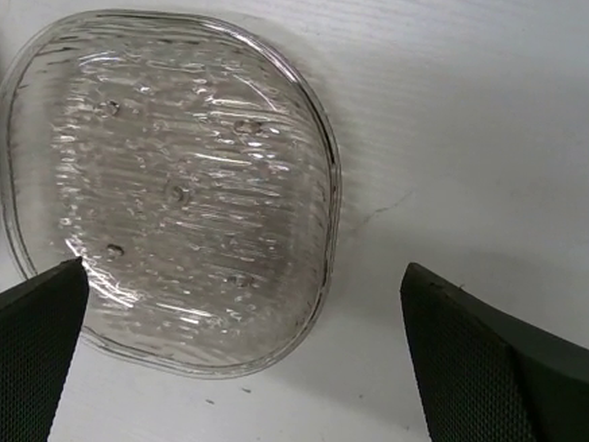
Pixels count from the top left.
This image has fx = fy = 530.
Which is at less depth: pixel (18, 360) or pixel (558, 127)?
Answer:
pixel (18, 360)
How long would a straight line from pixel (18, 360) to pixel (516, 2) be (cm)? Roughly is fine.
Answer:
17
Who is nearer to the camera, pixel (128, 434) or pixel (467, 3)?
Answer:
pixel (467, 3)
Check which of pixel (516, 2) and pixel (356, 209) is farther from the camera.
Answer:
pixel (356, 209)
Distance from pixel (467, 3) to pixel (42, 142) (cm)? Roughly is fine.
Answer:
18
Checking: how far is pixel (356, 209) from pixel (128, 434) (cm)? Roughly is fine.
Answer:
18
